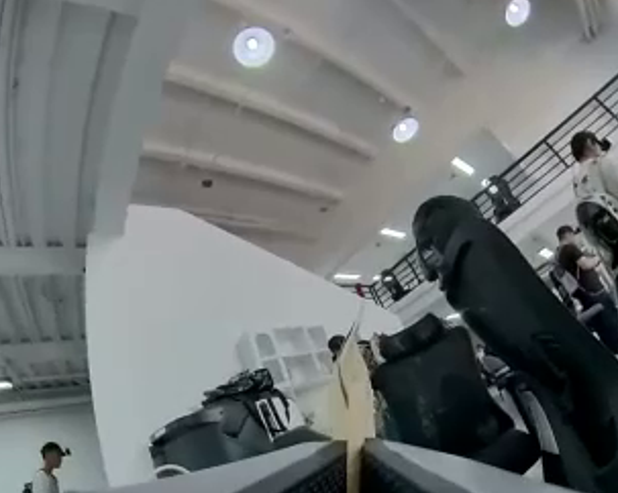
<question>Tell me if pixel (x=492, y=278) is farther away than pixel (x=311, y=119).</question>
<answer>No</answer>
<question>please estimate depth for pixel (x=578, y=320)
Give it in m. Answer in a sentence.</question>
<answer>The depth is 0.403 meters.</answer>
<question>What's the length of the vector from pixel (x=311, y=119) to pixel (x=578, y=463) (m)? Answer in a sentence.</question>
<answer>They're about 5.970 meters apart.</answer>
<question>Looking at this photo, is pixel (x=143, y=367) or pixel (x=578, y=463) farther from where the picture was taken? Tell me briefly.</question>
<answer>Pixel (x=143, y=367), by depth.</answer>
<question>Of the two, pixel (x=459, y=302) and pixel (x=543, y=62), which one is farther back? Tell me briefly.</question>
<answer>Probably pixel (x=543, y=62).</answer>
